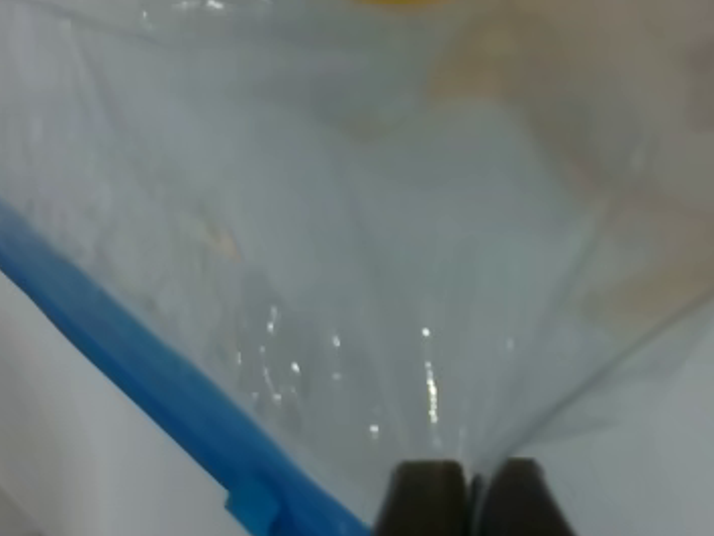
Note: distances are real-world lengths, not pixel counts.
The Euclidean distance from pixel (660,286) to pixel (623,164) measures 2.7 cm.
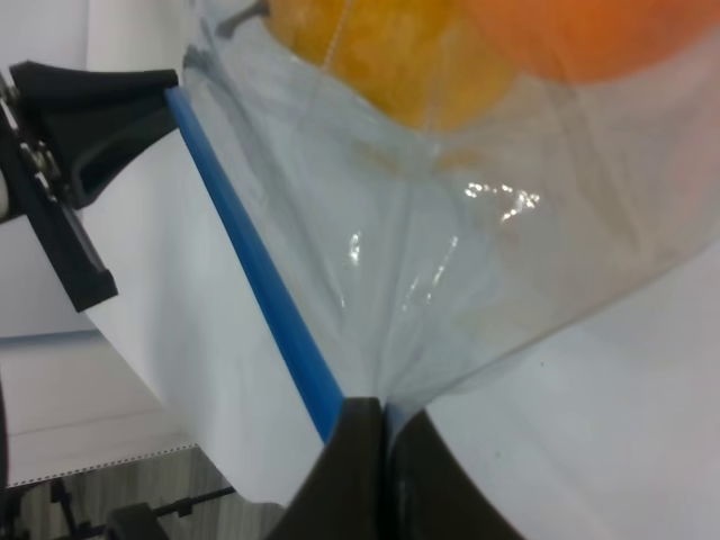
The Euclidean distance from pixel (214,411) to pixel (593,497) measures 28.5 cm.
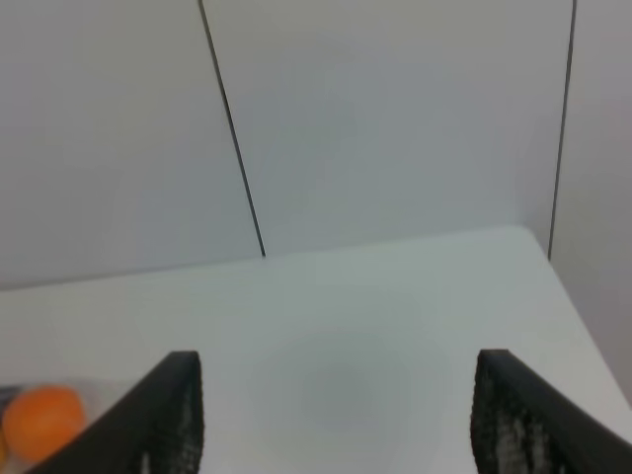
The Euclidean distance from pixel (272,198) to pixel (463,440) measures 36.5 cm.
